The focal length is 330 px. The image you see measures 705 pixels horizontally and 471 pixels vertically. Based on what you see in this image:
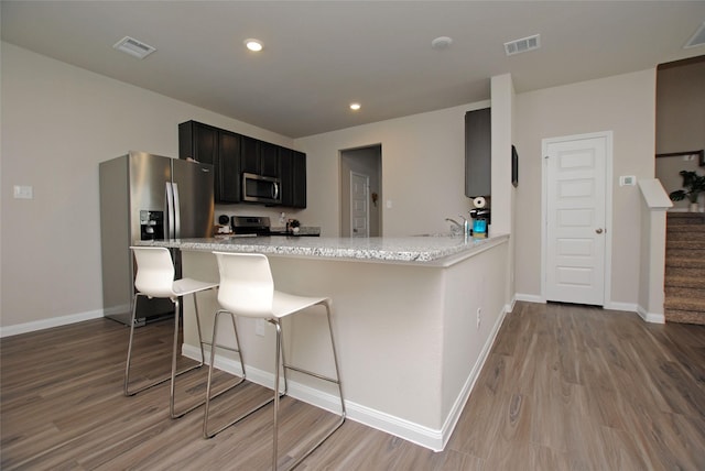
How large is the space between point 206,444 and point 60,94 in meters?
3.63

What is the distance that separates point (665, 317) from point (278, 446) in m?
3.93

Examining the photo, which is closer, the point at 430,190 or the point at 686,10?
the point at 686,10

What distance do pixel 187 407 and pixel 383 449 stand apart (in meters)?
1.09

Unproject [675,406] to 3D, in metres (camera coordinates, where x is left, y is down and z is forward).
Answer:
(-1.73, 0.92, 1.75)

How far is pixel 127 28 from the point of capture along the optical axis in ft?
8.57

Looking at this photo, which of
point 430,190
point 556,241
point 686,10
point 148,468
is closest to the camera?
point 148,468

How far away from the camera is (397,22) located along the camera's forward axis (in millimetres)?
2561

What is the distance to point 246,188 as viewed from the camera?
4.75 m

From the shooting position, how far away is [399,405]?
5.11 feet

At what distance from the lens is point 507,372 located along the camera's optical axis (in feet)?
7.17

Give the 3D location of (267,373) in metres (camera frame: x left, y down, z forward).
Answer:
(0.53, 0.86, 2.03)

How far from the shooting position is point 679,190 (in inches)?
184

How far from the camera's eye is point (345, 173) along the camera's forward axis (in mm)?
5816

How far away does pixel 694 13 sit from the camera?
8.20 ft

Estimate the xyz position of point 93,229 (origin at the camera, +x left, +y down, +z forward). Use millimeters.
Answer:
(2750, -64, 3465)

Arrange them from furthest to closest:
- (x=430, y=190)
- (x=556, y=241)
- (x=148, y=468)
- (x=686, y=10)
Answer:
(x=430, y=190)
(x=556, y=241)
(x=686, y=10)
(x=148, y=468)

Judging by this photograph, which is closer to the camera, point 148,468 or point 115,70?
point 148,468

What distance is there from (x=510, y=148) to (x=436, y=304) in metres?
2.78

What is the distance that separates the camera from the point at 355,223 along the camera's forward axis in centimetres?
615

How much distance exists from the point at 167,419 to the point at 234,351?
57 centimetres

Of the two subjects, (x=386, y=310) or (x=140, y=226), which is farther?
(x=140, y=226)

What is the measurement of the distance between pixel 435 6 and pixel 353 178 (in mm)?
3806
